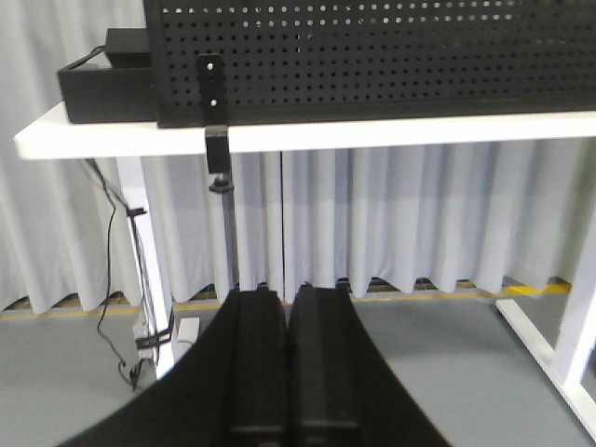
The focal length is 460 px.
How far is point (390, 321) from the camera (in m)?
1.52
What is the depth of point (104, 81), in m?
0.63
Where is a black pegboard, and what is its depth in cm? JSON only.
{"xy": [303, 60], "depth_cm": 60.9}
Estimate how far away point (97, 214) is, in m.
1.47
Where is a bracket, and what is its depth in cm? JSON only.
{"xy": [209, 64], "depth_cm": 59.5}
